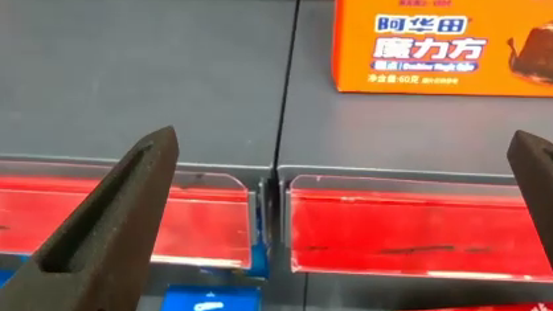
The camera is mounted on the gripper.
| true distance the surface at (x=144, y=150) to the surface at (x=318, y=168) | 9.0 centimetres |
| lens-to-shelf near (x=93, y=50) distance | 24.9 centimetres |
| orange box in view | yes |
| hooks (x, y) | not in frame |
